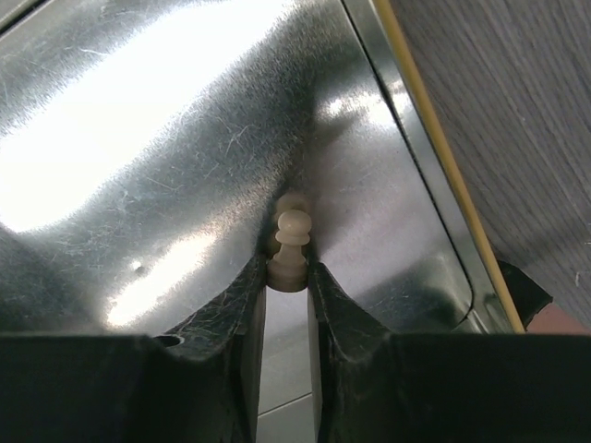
[request] How far apart are the point at x=103, y=160 and the point at x=579, y=258 in real space, point to point?
[reply] ~0.193 metres
[request] Is the distance from the camera to the point at x=579, y=258 greater than the distance to the point at x=585, y=121? Write 1 for yes and 0 for no.
[reply] 1
[request] The point at x=585, y=121 to the point at x=490, y=161, how far?
[reply] ~0.035 metres
[request] Camera distance of the point at x=564, y=233?
[reply] ~0.163 metres
[request] The point at x=535, y=56 is further than the point at x=454, y=336 by how much?
[reply] ~0.095 metres
[request] What is the true 3D distance from the point at x=564, y=233 to the point at x=535, y=56?
[reply] ~0.076 metres
